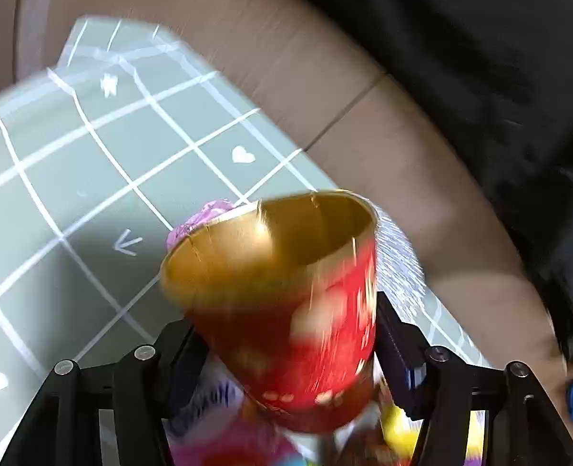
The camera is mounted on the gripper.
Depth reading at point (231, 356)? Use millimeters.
73 mm.
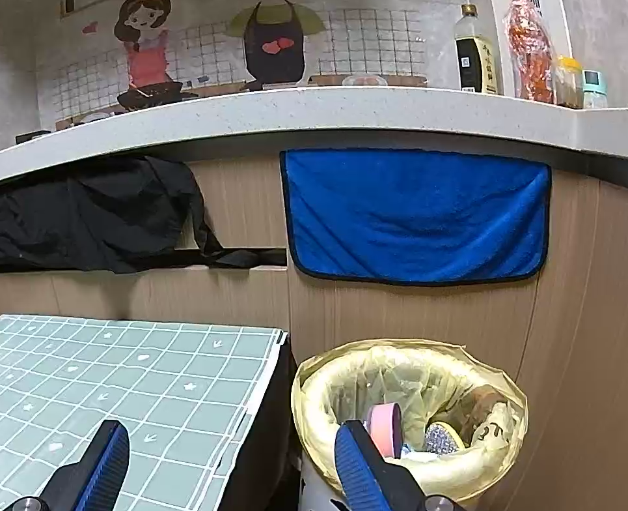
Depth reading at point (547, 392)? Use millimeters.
522 mm.
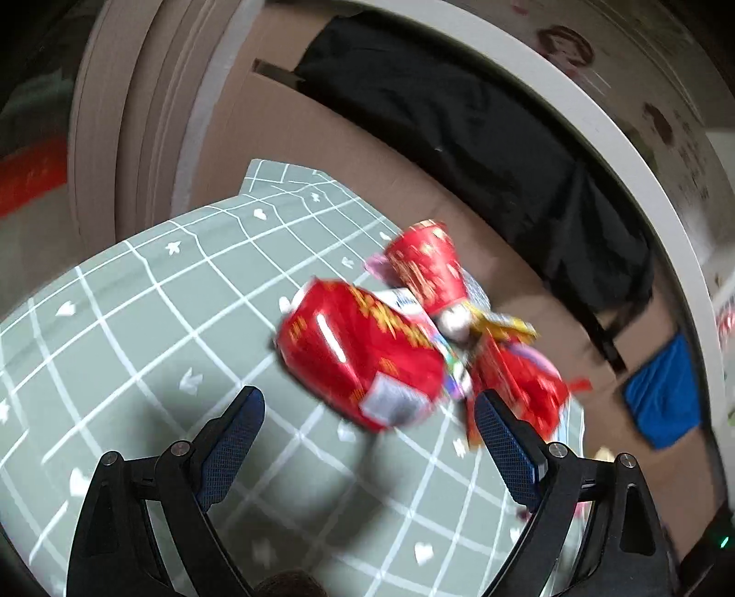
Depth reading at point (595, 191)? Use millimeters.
251 mm.
